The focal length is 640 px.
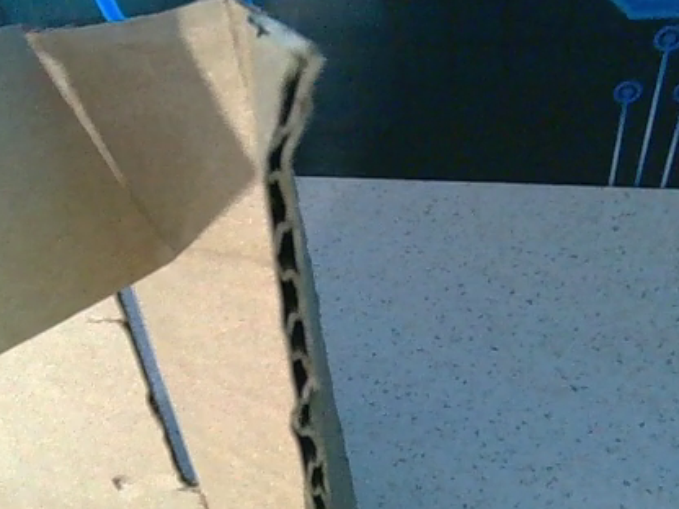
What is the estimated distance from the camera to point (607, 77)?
44.9 cm

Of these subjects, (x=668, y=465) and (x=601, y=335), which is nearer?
(x=668, y=465)

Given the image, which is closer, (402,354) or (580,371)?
(580,371)

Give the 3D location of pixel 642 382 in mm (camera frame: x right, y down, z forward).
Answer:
(192, 81, 404)

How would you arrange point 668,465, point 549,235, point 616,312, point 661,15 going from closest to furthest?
point 668,465, point 661,15, point 616,312, point 549,235

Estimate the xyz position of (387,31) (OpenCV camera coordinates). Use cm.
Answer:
(3.3, -15.6, 46.6)

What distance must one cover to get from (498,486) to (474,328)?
0.116 m

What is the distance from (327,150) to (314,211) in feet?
0.175

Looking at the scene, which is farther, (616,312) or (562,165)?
(562,165)

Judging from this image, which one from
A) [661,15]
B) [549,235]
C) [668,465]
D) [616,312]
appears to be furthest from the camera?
[549,235]

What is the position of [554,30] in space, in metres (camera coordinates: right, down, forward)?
(0.140, -0.146, 0.435)

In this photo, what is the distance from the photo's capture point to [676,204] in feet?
1.606

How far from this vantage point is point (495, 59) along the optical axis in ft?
1.514

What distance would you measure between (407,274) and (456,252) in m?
0.042

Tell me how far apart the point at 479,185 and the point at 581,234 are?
95 mm

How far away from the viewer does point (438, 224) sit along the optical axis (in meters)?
0.525

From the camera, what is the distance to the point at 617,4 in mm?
411

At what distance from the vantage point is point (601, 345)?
42.7cm

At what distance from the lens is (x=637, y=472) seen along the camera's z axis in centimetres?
36.8

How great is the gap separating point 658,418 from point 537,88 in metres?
0.238

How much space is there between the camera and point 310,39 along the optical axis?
0.486 meters

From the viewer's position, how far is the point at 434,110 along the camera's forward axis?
50.5cm

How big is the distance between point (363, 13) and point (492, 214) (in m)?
0.182
